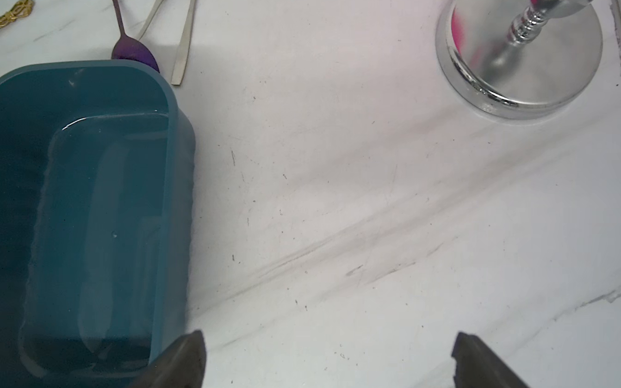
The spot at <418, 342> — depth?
I'd say 259 millimeters.
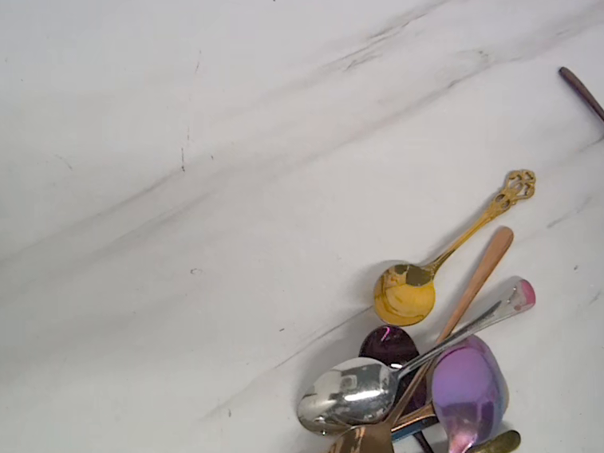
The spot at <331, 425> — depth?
I'd say 265 millimeters.
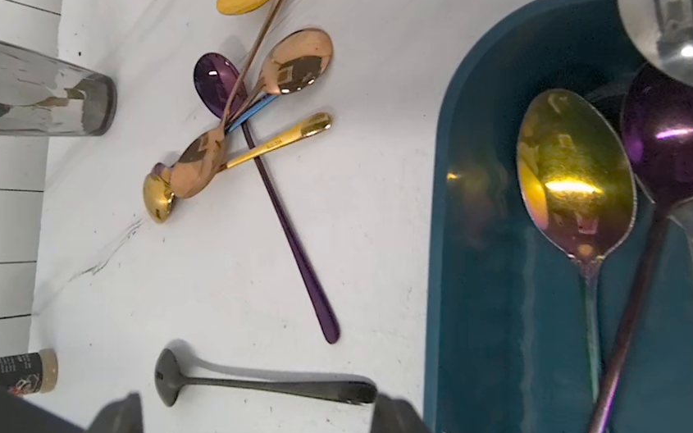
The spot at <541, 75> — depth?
I'd say 236 millimeters.
